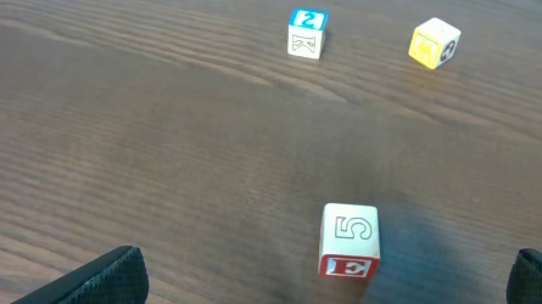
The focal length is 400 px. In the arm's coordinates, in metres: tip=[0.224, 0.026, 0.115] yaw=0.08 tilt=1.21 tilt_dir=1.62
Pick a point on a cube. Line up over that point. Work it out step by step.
Cube: at (350, 249)
Spot straight below the gripper: below the picture
Offset right in the picture ≈ 0.023 m
Offset up in the picture ≈ 0.051 m
Picture right, in the arm's axes = (cos(yaw), sin(yaw)) = (cos(0.08), sin(0.08)) = (0.997, 0.080)
Picture up, in the arm's axes = (-sin(yaw), cos(yaw)) = (-0.080, 0.997)
Move = offset right × picture right + offset up × picture up = 0.023 × (0.997, 0.080) + 0.051 × (-0.080, 0.997) = (0.019, 0.053) m
Target = tip + move = (0.224, 0.026) + (0.019, 0.053) = (0.243, 0.079) m
Distance to move = √(0.019² + 0.053²) = 0.056 m
Lined up before the move (within 0.02 m)? 0.056 ≥ 0.02, so no
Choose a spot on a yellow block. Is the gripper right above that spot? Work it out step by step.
Yellow block: at (425, 49)
Spot straight below the gripper: below the picture
Offset right in the picture ≈ 0.100 m
Offset up in the picture ≈ 0.251 m
Picture right, in the arm's axes = (cos(yaw), sin(yaw)) = (cos(0.08), sin(0.08)) = (0.997, 0.080)
Picture up, in the arm's axes = (-sin(yaw), cos(yaw)) = (-0.080, 0.997)
Move = offset right × picture right + offset up × picture up = 0.100 × (0.997, 0.080) + 0.251 × (-0.080, 0.997) = (0.080, 0.258) m
Target = tip + move = (0.224, 0.026) + (0.080, 0.258) = (0.304, 0.284) m
Distance to move = √(0.080² + 0.258²) = 0.270 m
Lined up (within 0.02 m)? 0.270 ≥ 0.02, so no
